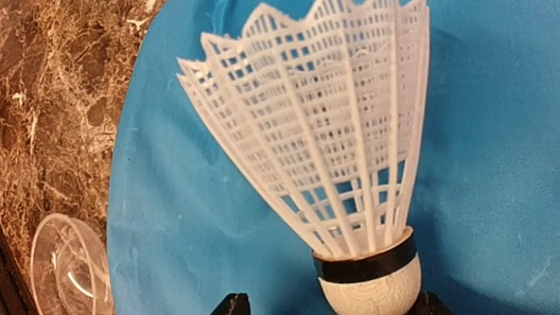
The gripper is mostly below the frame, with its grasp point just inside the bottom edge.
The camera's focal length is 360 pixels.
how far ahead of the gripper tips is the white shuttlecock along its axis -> 0.6 cm in the pointing direction.
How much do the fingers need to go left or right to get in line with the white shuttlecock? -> It's 0.4 cm left.
